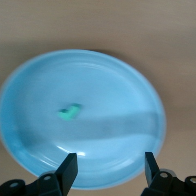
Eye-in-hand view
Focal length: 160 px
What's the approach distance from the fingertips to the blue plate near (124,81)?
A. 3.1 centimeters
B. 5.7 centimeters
A

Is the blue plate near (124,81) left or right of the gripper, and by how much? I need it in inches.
0.5 inches to the right.

